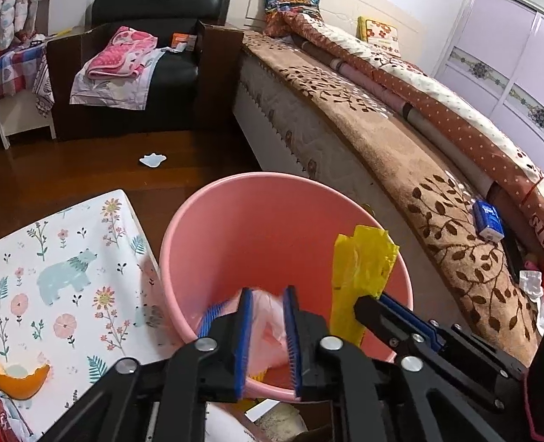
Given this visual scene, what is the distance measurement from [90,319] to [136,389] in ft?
0.484

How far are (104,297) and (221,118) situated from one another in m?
1.187

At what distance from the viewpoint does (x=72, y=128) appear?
0.932 m

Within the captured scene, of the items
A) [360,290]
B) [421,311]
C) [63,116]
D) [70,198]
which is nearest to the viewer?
[360,290]

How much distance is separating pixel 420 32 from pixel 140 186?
2550 mm

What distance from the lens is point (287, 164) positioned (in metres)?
0.789

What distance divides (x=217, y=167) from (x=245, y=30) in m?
0.922

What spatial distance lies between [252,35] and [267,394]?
4.857 ft

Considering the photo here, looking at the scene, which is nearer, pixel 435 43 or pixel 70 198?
pixel 70 198

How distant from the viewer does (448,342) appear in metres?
0.121

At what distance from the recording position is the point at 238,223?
283 millimetres

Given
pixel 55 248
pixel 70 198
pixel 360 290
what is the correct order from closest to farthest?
pixel 360 290 < pixel 55 248 < pixel 70 198

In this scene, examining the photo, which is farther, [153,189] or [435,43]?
[435,43]

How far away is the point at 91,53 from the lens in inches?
31.88

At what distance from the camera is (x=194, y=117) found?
1.149 m

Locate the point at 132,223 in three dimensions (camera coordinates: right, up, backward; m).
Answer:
(-0.135, -0.002, -0.228)

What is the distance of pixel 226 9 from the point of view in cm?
119.5

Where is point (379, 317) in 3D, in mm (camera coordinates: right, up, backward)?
(63, -56, -136)

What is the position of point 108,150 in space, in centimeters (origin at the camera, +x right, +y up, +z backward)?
(-74.1, 32.7, -99.1)

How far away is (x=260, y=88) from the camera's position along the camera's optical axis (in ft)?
2.975

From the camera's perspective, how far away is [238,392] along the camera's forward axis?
63mm

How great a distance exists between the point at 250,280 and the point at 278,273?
0.042 meters

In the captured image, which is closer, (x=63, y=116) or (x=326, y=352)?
(x=326, y=352)
